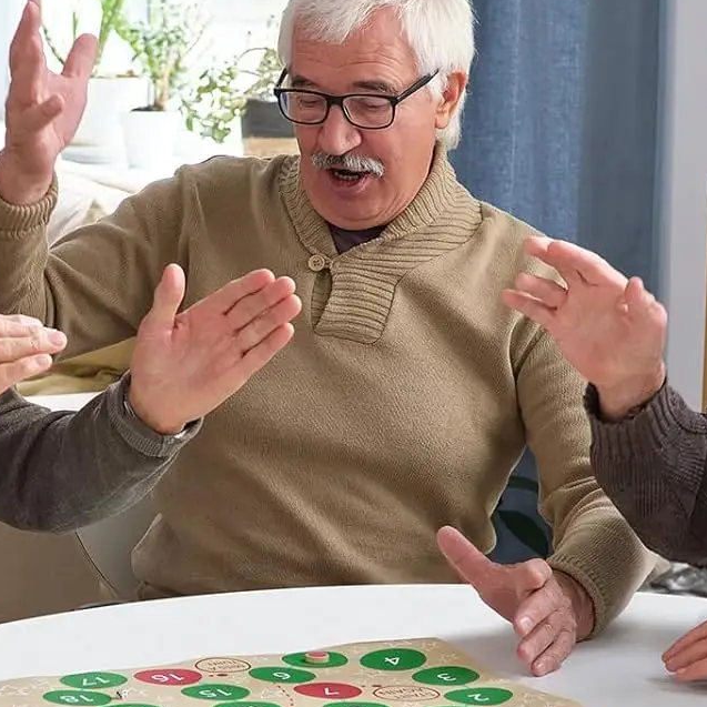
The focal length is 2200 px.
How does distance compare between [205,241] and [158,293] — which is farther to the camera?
[205,241]

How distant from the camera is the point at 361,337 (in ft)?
8.14

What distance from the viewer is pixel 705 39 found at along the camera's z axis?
167 inches

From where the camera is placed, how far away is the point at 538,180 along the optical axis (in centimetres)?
446

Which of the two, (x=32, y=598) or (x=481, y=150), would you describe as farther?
(x=481, y=150)

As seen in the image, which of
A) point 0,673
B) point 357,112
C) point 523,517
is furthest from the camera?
point 523,517

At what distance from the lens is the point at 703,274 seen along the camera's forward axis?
426 cm

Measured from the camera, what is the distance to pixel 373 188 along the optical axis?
2.49m

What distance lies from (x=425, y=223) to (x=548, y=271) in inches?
6.3

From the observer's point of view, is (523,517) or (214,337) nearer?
(214,337)

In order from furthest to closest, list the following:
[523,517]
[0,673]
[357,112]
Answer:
1. [523,517]
2. [357,112]
3. [0,673]

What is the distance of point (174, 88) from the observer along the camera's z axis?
18.7 ft

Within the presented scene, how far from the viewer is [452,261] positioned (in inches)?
98.9

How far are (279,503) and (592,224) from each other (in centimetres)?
200

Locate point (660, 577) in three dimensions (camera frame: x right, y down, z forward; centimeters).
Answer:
(54, 40, 387)

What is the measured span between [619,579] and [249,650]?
36 centimetres

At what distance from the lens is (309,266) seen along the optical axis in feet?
8.27

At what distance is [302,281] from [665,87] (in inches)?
77.9

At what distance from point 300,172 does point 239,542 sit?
44 cm

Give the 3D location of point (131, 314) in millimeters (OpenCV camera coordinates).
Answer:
(-265, -46, 2671)

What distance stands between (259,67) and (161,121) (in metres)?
0.28

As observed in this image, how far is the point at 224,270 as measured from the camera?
2571 mm

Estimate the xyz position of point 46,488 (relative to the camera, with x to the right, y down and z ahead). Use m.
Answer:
(-0.32, 0.14, 2.29)
